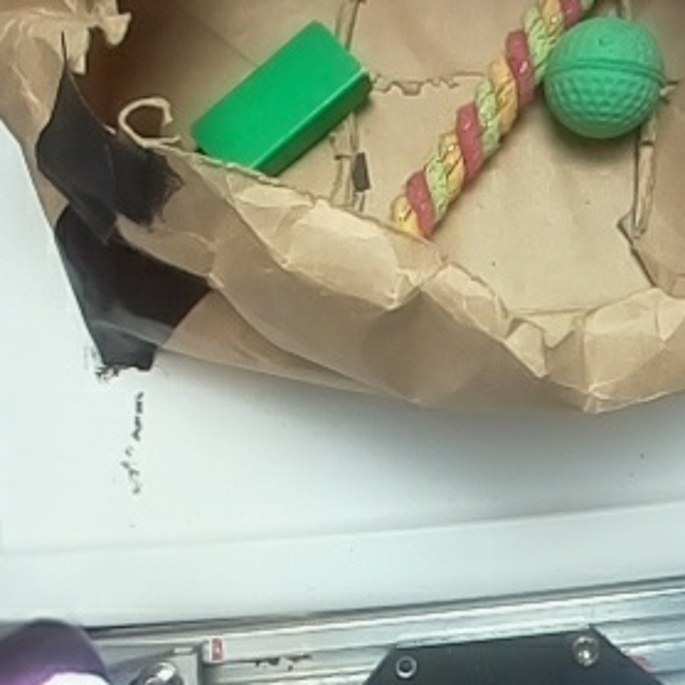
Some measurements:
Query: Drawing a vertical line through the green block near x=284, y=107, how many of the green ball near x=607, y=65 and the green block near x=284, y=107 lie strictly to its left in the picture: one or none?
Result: none
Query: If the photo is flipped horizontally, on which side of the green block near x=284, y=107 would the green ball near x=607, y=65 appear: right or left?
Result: left
